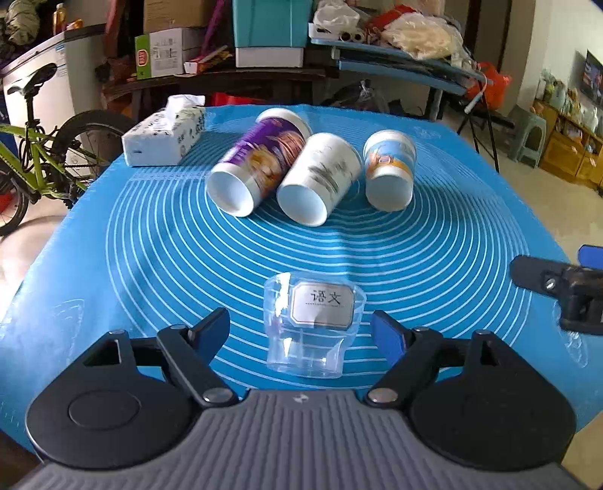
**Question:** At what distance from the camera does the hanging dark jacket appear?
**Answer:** not in the image

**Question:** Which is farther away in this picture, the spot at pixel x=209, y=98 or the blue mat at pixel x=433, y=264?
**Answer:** the spot at pixel x=209, y=98

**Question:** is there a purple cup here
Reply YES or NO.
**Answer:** YES

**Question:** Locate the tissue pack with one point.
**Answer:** x=164, y=138

